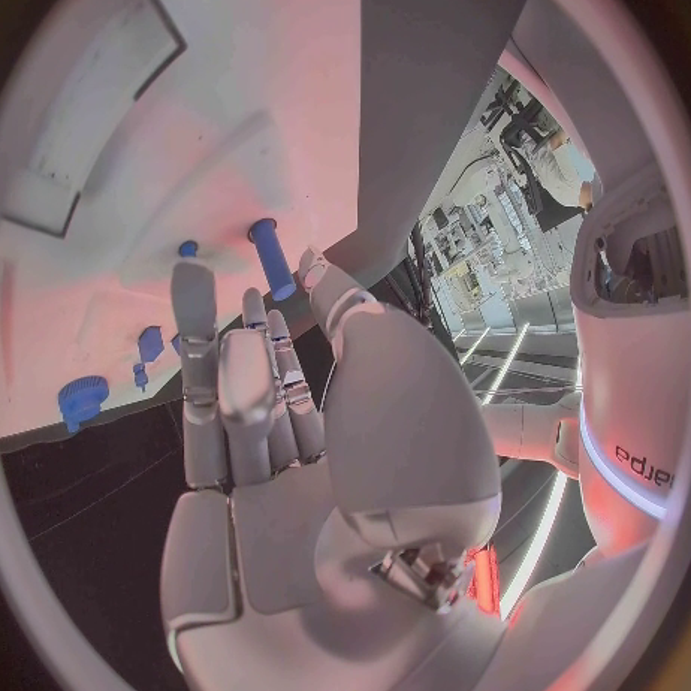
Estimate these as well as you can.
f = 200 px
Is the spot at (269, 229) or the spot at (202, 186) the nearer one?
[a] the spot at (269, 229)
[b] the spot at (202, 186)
b
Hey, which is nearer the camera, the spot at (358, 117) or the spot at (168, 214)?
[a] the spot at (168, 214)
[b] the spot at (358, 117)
a
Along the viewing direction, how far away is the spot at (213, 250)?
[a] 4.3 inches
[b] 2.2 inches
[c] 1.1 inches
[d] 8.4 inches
a
